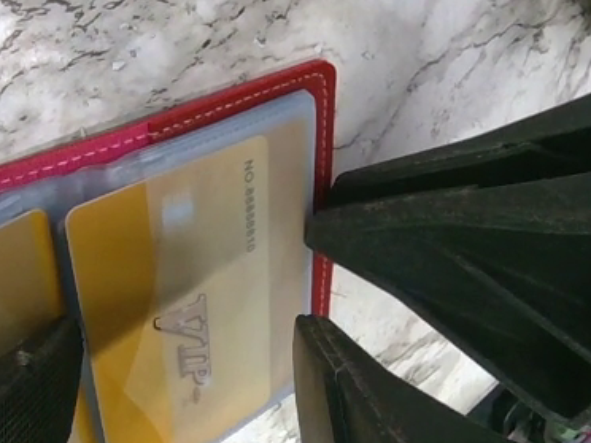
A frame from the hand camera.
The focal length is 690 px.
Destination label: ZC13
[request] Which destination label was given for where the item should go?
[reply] The destination label given is ZC13.
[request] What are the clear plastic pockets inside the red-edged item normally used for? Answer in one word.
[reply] Storage
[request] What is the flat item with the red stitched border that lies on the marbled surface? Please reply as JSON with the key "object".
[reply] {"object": "card holder"}
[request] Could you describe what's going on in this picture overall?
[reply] A red-edged item with clear pockets lies open on a white and grey marbled surface, with gold-coloured cards inside it. Black gripper fingers reach in from the right side and the lower edge of the view, close to the cards.
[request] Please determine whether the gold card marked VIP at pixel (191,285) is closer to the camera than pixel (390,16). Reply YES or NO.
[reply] YES.
